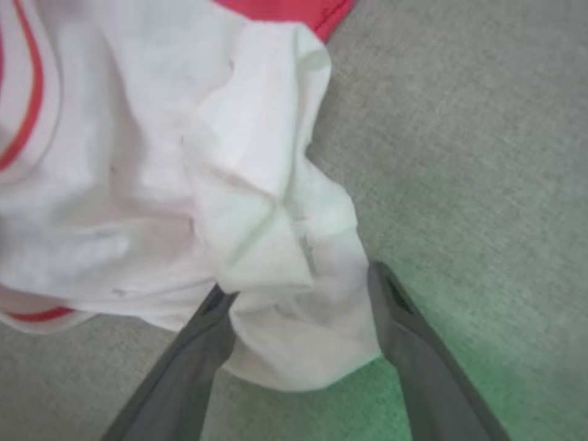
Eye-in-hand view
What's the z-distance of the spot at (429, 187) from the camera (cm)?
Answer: Roughly 10.3 cm.
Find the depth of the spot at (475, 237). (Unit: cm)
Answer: Approximately 10.1 cm.
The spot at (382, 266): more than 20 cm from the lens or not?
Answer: No
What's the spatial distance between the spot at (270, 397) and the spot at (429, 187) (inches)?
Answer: They're about 3.6 in apart.
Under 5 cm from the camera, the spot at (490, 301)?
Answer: No
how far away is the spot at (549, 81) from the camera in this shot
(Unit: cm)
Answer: About 11.0 cm.
